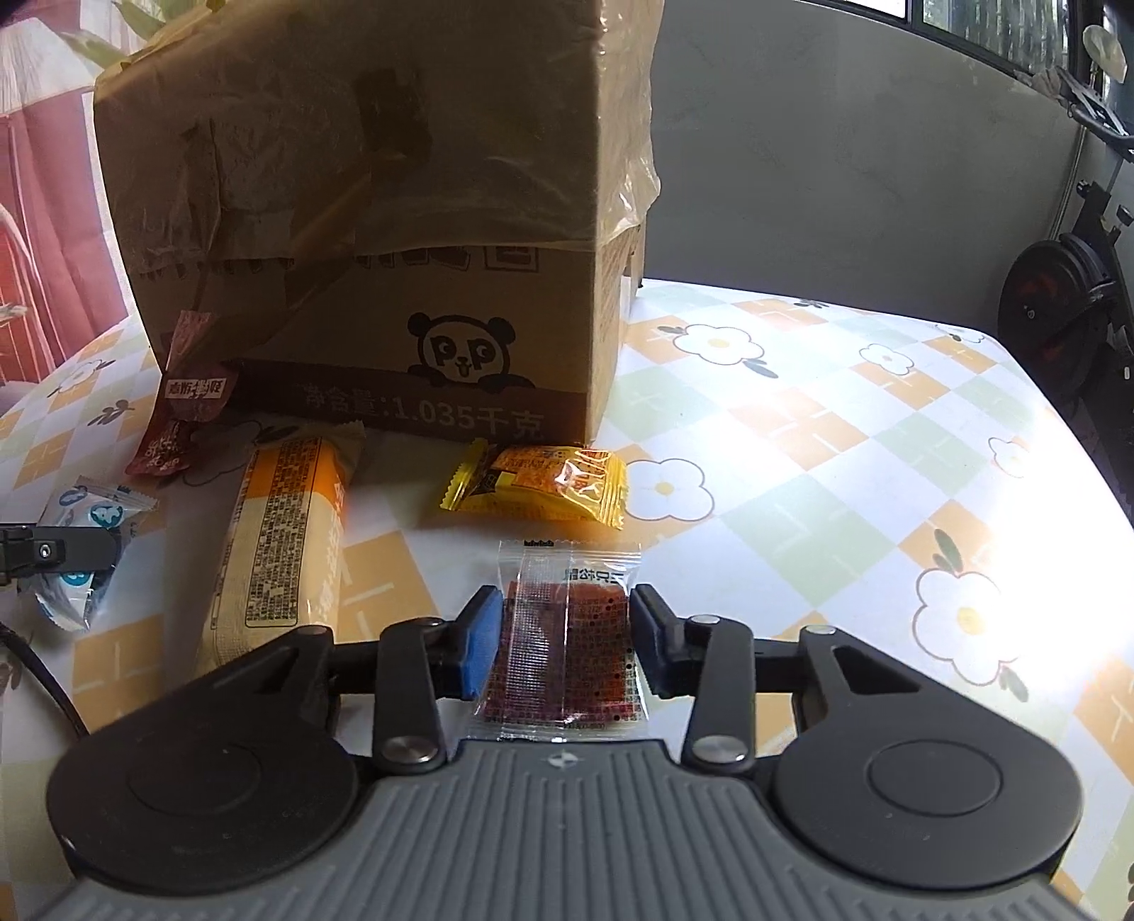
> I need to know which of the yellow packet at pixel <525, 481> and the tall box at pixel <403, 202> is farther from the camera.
the yellow packet
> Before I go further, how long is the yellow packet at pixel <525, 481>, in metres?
0.070 m
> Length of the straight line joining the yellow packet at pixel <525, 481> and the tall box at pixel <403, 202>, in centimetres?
11.4 cm
